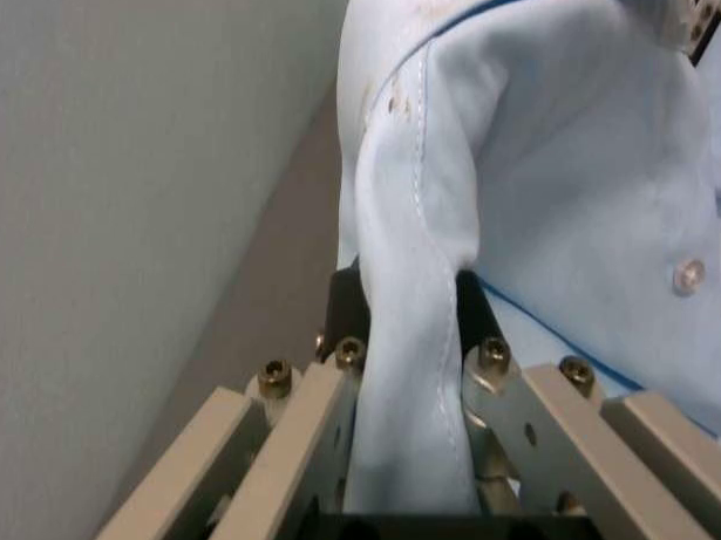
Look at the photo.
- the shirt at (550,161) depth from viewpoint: 16.2 cm
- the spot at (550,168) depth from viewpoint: 16.3 cm
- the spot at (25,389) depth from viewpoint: 37.1 cm
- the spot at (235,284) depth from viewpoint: 56.0 cm
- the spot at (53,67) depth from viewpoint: 36.6 cm
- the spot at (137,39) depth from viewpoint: 43.4 cm
